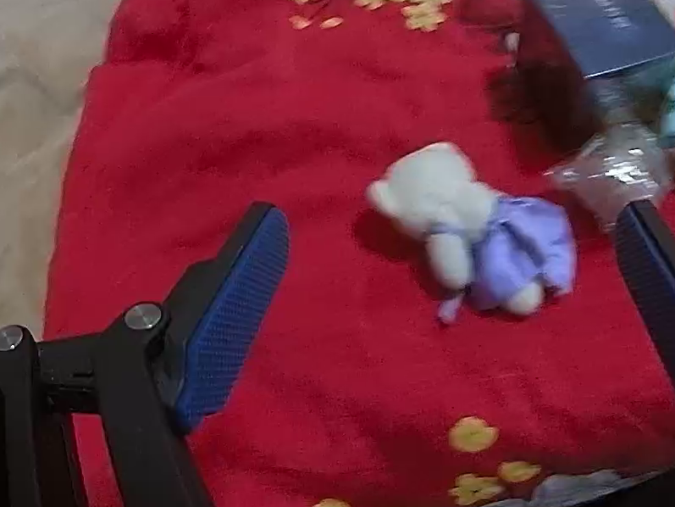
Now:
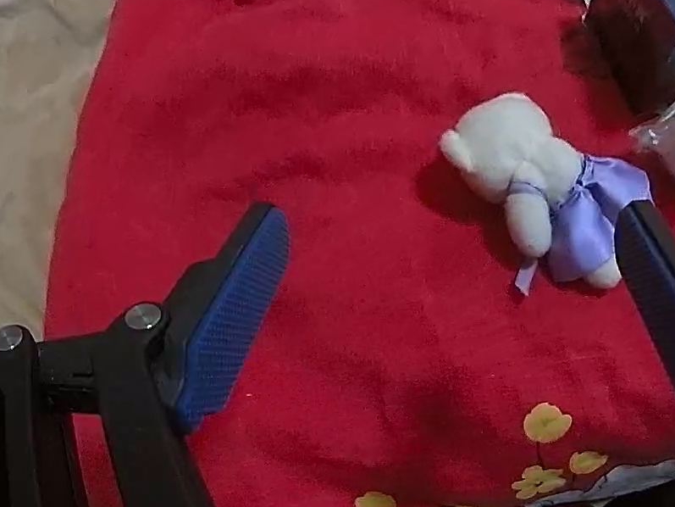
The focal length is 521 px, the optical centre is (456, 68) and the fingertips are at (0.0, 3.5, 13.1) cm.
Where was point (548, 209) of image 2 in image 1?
[467, 247]
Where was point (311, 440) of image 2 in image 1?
[267, 451]
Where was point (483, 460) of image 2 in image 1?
[420, 468]
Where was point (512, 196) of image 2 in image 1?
[433, 237]
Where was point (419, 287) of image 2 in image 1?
[356, 317]
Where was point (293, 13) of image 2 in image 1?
[243, 80]
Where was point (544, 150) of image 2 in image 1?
[462, 195]
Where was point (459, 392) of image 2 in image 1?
[394, 408]
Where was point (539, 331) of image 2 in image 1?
[463, 353]
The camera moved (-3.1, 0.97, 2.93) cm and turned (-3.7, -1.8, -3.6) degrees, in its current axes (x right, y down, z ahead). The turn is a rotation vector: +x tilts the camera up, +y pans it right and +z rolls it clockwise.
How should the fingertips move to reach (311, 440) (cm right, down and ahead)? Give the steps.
In image 1: (267, 451)
Lens distortion: too large to triangulate
Depth ≈ 15.9 cm
Right of the camera ≈ -5.6 cm
Down from the camera ≈ 14.4 cm
Offset = (right, down, depth) - fingertips = (-5.6, 14.4, 15.9) - (0.0, 3.5, 13.1) = (-5.6, 10.9, 2.8) cm
Between the fingers? no
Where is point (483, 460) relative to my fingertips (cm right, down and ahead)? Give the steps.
In image 1: (420, 468)
Lens distortion: too large to triangulate
Depth ≈ 16.1 cm
Right of the camera ≈ 1.1 cm
Down from the camera ≈ 15.3 cm
Offset = (right, down, depth) - fingertips = (1.1, 15.3, 16.1) - (0.0, 3.5, 13.1) = (1.1, 11.8, 3.0) cm
Between the fingers? no
